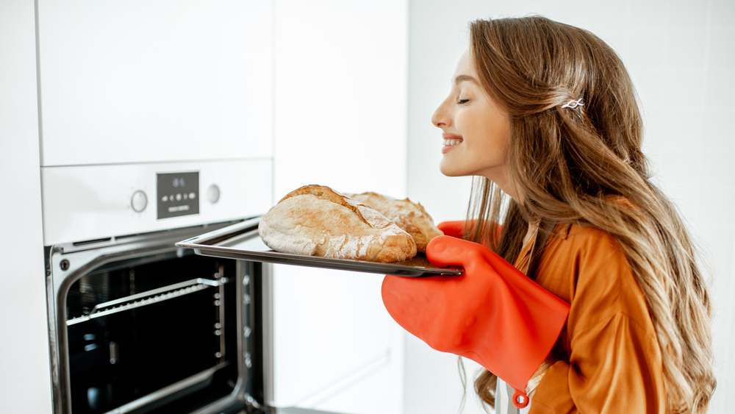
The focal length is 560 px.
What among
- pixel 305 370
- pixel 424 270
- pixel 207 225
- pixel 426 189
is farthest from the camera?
pixel 426 189

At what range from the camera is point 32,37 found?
89 cm

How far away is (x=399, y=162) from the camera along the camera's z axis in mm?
1994

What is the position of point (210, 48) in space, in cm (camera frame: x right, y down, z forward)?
(-33, -33, 118)

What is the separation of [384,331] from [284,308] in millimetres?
600

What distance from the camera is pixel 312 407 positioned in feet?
5.08

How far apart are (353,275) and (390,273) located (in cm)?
98

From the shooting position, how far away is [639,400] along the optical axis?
0.70 m

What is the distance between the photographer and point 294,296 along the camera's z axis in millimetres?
1450

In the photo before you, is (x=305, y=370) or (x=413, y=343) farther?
(x=413, y=343)

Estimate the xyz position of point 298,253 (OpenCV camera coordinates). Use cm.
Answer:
(-10, 7, 81)

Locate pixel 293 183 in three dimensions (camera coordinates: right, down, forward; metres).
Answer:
(-0.19, -0.06, 1.42)

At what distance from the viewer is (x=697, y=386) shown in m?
0.81

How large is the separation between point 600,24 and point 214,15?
4.02ft

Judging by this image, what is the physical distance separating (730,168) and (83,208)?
175cm

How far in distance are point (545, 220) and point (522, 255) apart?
7cm

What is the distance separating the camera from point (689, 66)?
1.69 metres

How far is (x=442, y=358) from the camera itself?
216 centimetres

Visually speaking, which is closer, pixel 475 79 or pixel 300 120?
pixel 475 79

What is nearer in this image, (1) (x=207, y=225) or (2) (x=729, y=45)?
(1) (x=207, y=225)

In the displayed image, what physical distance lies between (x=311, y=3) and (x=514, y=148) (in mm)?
838

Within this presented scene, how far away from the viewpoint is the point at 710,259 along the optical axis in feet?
5.60

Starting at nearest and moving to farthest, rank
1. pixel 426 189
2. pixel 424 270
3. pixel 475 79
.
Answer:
pixel 424 270 → pixel 475 79 → pixel 426 189
